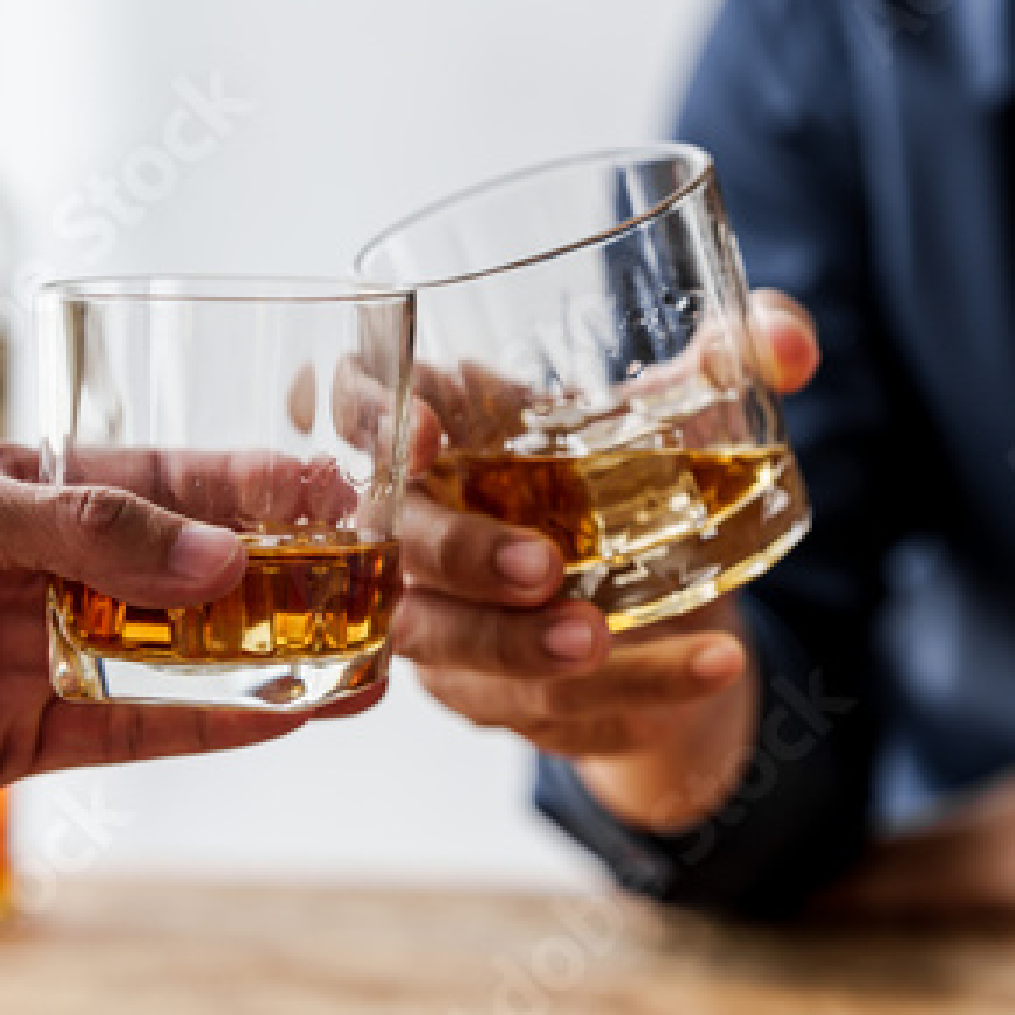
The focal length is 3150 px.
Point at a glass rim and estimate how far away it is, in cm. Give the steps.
Position in the image: (222, 288)
Opposite edges: (36, 288), (414, 292)
Size in pixels = sqrt((414 - 36)^2 + (292 - 288)^2) = 378 px
Physical size: about 8.4 cm
Distance = focal length * physical size / size in pixels = 3150 * 8.4 / 378 = 70.0 cm
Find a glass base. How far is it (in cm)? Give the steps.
Position in the image: (218, 680)
Opposite edges: (54, 680), (383, 680)
Size in pixels = 383 - 54 = 329 px
Physical size: about 7.0 cm
Distance = focal length * physical size / size in pixels = 3150 * 7.0 / 329 = 67.0 cm
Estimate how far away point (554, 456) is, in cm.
72.2
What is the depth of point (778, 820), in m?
1.059
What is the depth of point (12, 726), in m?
0.747
